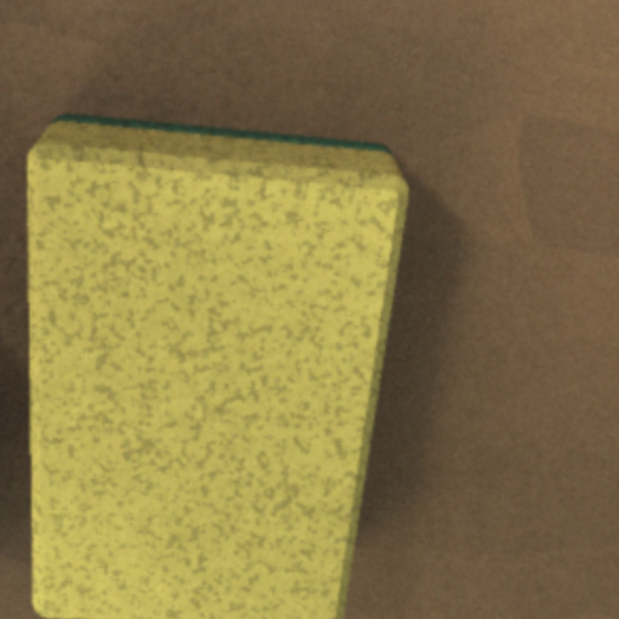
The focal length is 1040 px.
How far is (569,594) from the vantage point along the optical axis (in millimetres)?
243

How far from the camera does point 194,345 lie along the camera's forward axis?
7.28 inches

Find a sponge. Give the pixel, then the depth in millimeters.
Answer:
(203,369), 187 millimeters

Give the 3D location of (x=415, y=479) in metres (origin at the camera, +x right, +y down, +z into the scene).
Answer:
(0.024, 0.038, 0.229)

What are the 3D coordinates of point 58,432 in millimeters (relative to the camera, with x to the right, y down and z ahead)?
(-47, 23, 190)

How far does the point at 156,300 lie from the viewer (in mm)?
181

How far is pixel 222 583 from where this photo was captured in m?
0.205

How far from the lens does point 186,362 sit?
0.611ft

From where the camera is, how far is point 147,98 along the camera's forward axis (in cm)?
19.4

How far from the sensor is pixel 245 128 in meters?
0.197

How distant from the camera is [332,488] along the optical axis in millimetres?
198
